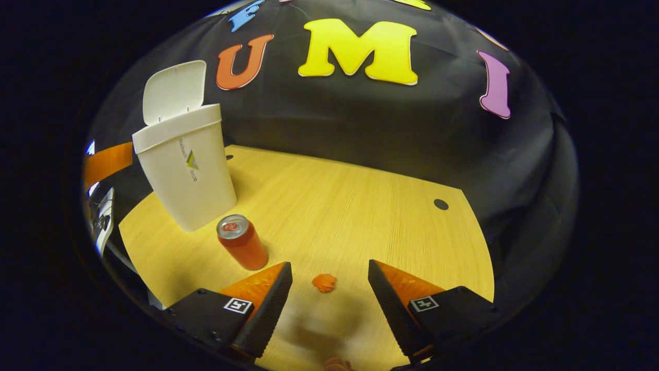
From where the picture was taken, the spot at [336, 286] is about 9 inches away.
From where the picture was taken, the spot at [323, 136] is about 20 inches away.
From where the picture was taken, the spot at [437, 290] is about 3 inches away.
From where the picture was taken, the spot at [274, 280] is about 4 inches away.
